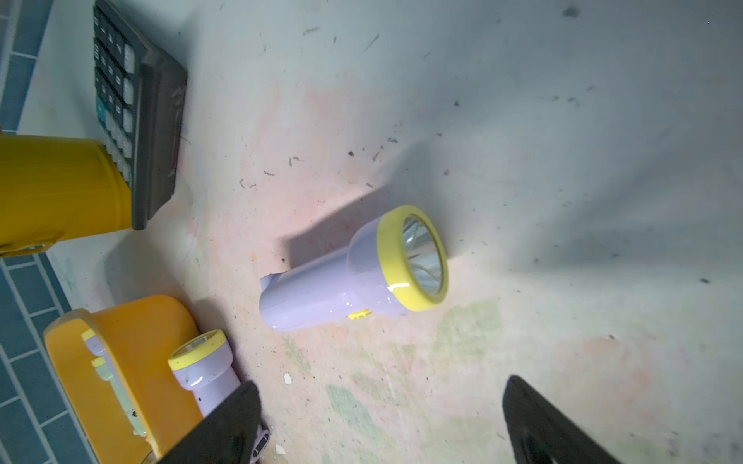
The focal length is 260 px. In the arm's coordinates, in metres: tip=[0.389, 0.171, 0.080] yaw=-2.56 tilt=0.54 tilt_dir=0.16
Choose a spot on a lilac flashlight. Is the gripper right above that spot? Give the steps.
Lilac flashlight: at (341, 284)
Going straight down, the gripper lands at: (431, 306)
Offset right in the picture: about -0.037 m
Offset up in the picture: about 0.018 m
Picture right, in the arm's axes = (cos(yaw), sin(yaw)) = (cos(-2.56), sin(-2.56)) = (-0.836, -0.549)
Picture up, in the arm's axes = (-sin(yaw), cos(yaw)) = (0.549, -0.836)
Move = offset right * picture right + offset up * picture up = -0.037 * (-0.836, -0.549) + 0.018 * (0.549, -0.836) = (0.041, 0.005) m
Target = tip + move = (0.389, 0.171) + (0.041, 0.005) = (0.430, 0.176) m
Distance to move = sqrt(0.041^2 + 0.005^2) = 0.041 m
Lined up (within 0.02 m)? 0.041 >= 0.02, so no
